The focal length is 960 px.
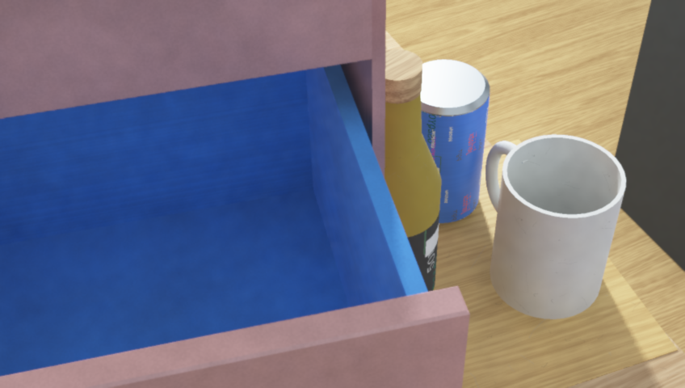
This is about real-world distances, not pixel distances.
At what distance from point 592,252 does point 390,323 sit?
1.324 ft

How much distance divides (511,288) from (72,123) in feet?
1.172

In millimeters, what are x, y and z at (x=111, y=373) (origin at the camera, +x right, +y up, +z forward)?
(-69, -54, 289)

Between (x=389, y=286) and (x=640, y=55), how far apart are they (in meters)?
1.441

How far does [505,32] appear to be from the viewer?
7.717ft

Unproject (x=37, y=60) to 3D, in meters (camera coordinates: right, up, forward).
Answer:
(-0.110, 0.048, 0.347)

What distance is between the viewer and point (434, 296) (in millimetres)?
307

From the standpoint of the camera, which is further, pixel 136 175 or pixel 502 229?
pixel 502 229

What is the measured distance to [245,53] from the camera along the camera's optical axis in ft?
1.201

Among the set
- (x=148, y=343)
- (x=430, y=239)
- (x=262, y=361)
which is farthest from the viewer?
(x=430, y=239)

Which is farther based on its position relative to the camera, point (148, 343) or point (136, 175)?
point (136, 175)

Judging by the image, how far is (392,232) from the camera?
0.368 meters

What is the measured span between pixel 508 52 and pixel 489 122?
26.4 cm

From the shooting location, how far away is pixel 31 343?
1.612 ft

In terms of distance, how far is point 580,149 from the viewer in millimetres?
699

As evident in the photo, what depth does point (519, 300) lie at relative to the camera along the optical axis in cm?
71.2

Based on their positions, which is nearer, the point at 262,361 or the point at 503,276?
the point at 262,361

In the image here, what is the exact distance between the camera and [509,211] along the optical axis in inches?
26.37

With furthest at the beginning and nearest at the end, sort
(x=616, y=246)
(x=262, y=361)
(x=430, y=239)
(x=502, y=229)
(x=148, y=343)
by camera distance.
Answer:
(x=616, y=246), (x=502, y=229), (x=430, y=239), (x=148, y=343), (x=262, y=361)

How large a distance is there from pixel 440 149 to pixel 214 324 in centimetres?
28.6

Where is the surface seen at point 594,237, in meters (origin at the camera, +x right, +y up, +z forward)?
(0.173, -0.030, 0.658)

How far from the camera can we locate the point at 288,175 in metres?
0.556

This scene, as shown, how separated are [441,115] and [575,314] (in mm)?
179
